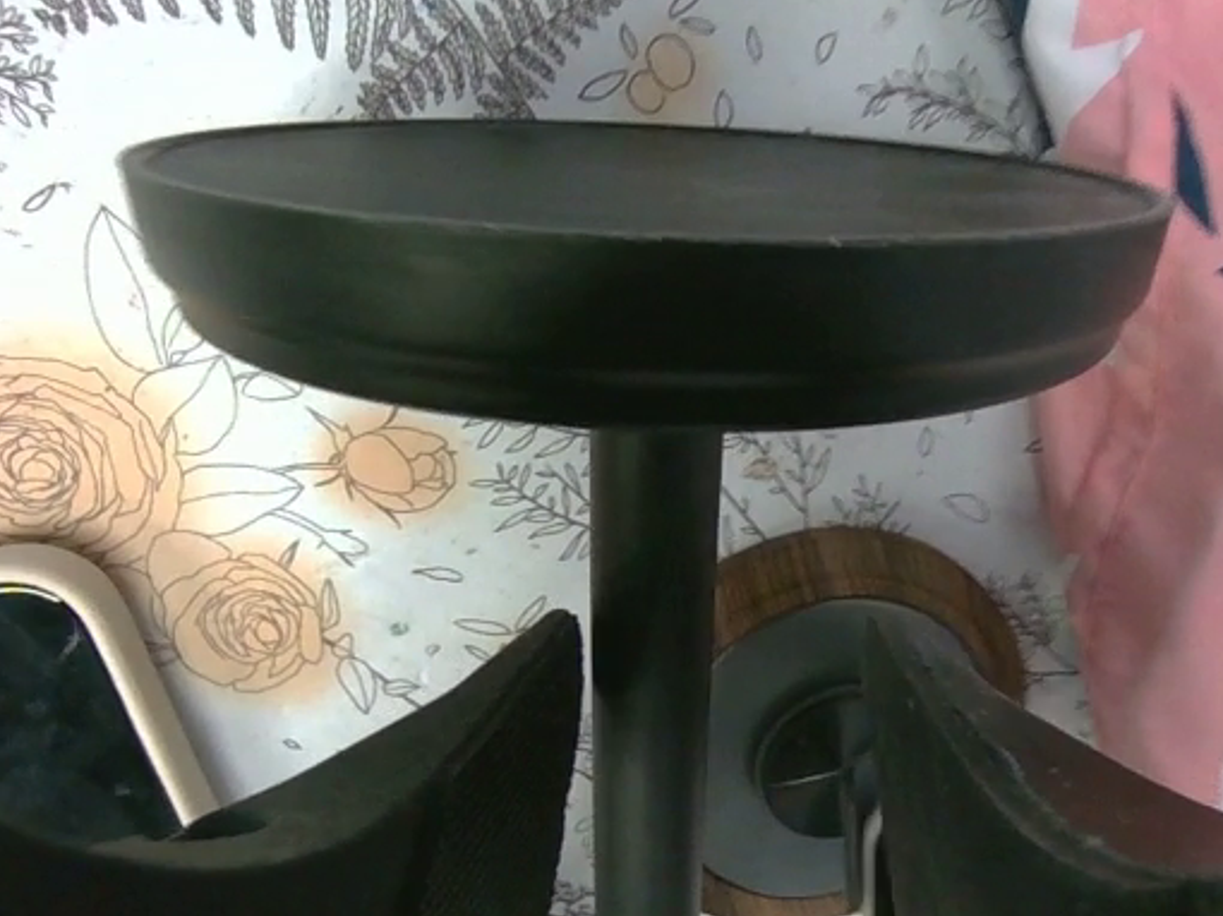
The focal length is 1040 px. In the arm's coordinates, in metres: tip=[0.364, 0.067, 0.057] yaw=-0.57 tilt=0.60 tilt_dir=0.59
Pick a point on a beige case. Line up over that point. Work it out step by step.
Beige case: at (44, 569)
Where the gripper would land: (723, 637)
Offset right in the image ≈ -0.102 m
Offset up in the image ≈ 0.005 m
Image right, in the arm's axes = (cos(yaw), sin(yaw)) = (cos(-0.57), sin(-0.57)) = (0.842, -0.540)
Image up, in the arm's axes = (-sin(yaw), cos(yaw)) = (0.540, 0.842)
Move = offset right × image right + offset up × image up = -0.102 × (0.842, -0.540) + 0.005 × (0.540, 0.842) = (-0.083, 0.059) m
Goal = tip + move = (0.364, 0.067) + (-0.083, 0.059) = (0.281, 0.126) m
Distance to move = √((-0.083)² + 0.059²) = 0.102 m
Lined up already (within 0.02 m)? 0.102 ≥ 0.02, so no
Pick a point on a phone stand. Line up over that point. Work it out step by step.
Phone stand: at (658, 284)
Where the gripper would land: (723, 637)
Offset right in the image ≈ -0.019 m
Offset up in the image ≈ 0.057 m
Image right, in the arm's axes = (cos(yaw), sin(yaw)) = (cos(-0.57), sin(-0.57)) = (0.842, -0.540)
Image up, in the arm's axes = (-sin(yaw), cos(yaw)) = (0.540, 0.842)
Move = offset right × image right + offset up × image up = -0.019 × (0.842, -0.540) + 0.057 × (0.540, 0.842) = (0.015, 0.058) m
Goal = tip + move = (0.364, 0.067) + (0.015, 0.058) = (0.379, 0.125) m
Distance to move = √(0.015² + 0.058²) = 0.060 m
Lined up already (within 0.02 m)? 0.060 ≥ 0.02, so no
